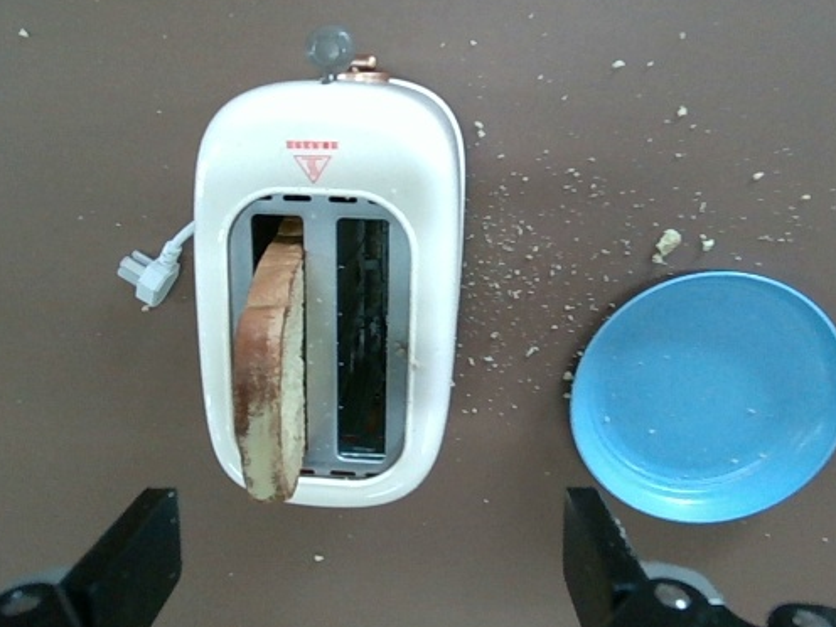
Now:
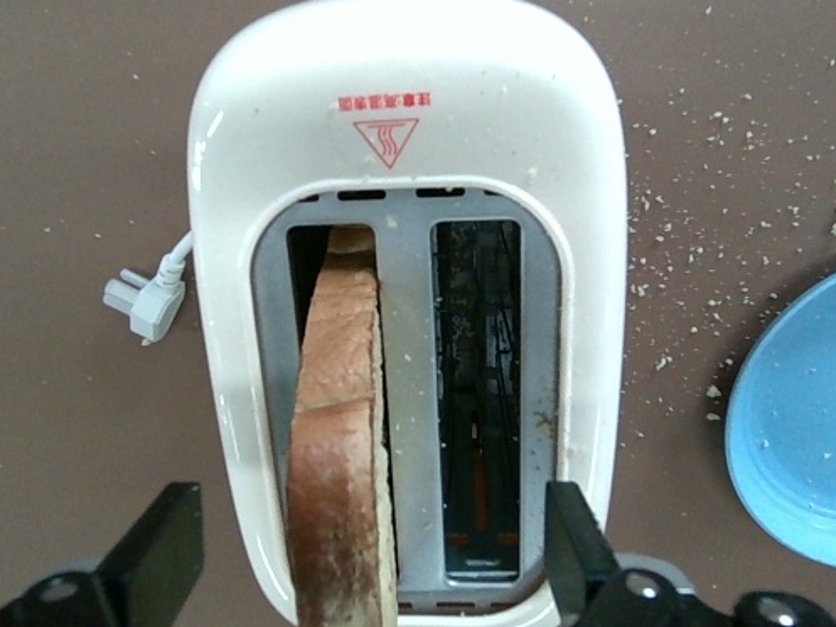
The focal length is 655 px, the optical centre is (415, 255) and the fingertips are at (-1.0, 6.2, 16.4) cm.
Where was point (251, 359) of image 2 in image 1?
[223, 294]
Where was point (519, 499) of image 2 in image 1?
[386, 400]
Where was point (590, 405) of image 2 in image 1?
[429, 336]
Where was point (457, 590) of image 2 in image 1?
[344, 463]
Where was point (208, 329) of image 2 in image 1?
[198, 273]
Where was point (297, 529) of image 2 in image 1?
[238, 364]
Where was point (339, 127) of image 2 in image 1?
[286, 157]
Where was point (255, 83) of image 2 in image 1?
[240, 128]
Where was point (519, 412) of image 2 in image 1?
[387, 341]
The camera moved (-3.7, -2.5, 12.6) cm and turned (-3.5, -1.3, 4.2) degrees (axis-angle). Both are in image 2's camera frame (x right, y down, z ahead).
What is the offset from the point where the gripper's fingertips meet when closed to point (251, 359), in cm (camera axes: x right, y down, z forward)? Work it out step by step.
Same point in image 1: (223, 294)
Lens distortion: small
Corrected for the turn = (223, 294) rotated by (3.5, 1.3, -4.2) degrees = (241, 267)
Disparity in y = 267 - 359 = -92 px
Pixels from centre = 267 - 255 = 12 px
Depth = (focal length * move down - pixels from centre * move ahead) / disparity = (655 * (-2.5) - 12 * 12.6) / (-92) = (-1637.5 - 151.2) / (-92) = -1788.7 / (-92) = 19.4 cm
Right of the camera = (x - centre x) * depth / focal length = (251 - 415) * 19.4 / 655 = -4.9 cm
Down from the camera = (y - centre y) * depth / focal length = (359 - 255) * 19.4 / 655 = 3.1 cm
Offset = (right, down, depth) - fingertips = (-4.9, 3.1, 19.4) - (-1.0, 6.2, 16.4) = (-3.9, -3.1, 3.0) cm
Between the fingers? no
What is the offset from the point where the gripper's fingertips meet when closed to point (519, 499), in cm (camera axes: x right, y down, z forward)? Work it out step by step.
Same point in image 1: (386, 400)
Lens distortion: small
Corrected for the turn = (386, 400) rotated by (3.5, 1.3, -4.2) degrees = (410, 360)
Disparity in y = 360 - 499 = -139 px
Pixels from centre = 360 - 255 = 105 px
Depth = (focal length * move down - pixels from centre * move ahead) / disparity = (655 * (-2.5) - 105 * 12.6) / (-139) = (-1637.5 - 1323) / (-139) = -2960.5 / (-139) = 21.3 cm
Right of the camera = (x - centre x) * depth / focal length = (519 - 415) * 21.3 / 655 = 3.4 cm
Down from the camera = (y - centre y) * depth / focal length = (499 - 255) * 21.3 / 655 = 7.9 cm
Offset = (right, down, depth) - fingertips = (3.4, 7.9, 21.3) - (-1.0, 6.2, 16.4) = (4.4, 1.7, 4.9) cm
Between the fingers? no
